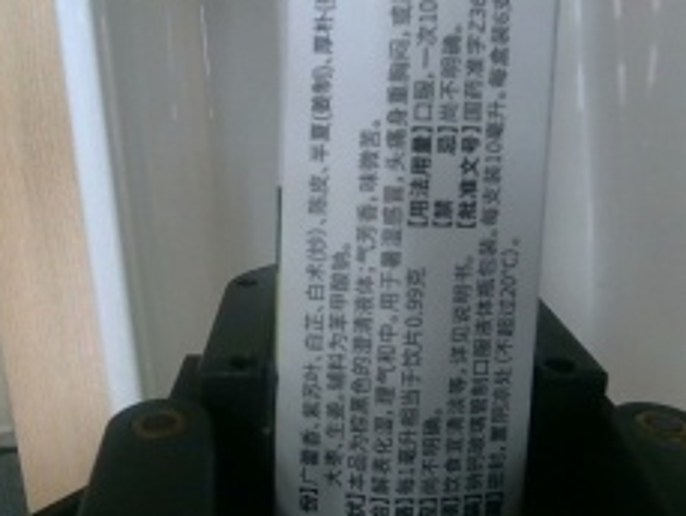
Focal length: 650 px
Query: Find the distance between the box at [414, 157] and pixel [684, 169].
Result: about 251 millimeters
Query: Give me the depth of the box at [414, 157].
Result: about 70 millimeters
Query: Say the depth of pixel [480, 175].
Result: about 70 millimeters
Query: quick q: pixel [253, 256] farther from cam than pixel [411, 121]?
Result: yep
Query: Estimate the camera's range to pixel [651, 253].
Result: about 283 millimeters
